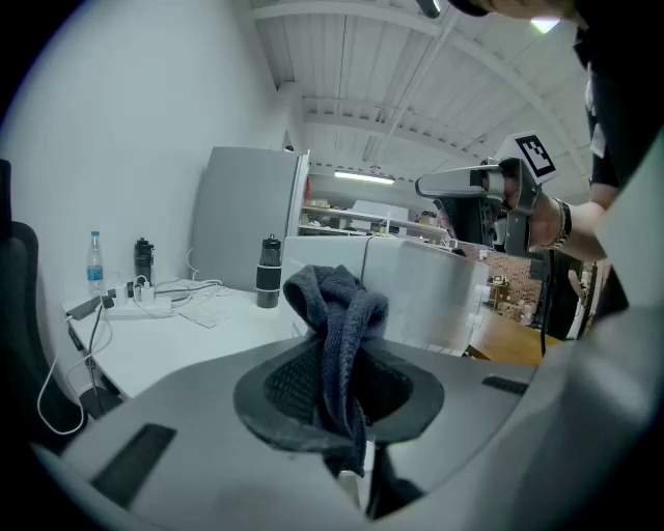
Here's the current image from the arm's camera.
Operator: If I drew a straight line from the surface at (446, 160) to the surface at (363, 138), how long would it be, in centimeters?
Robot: 156
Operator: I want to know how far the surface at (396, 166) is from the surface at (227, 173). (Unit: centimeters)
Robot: 327
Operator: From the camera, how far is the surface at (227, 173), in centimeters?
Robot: 66
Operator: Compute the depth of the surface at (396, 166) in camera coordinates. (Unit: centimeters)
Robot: 287
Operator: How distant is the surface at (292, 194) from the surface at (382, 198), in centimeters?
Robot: 351
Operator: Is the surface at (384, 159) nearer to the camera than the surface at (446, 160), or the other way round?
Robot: surface at (446, 160)
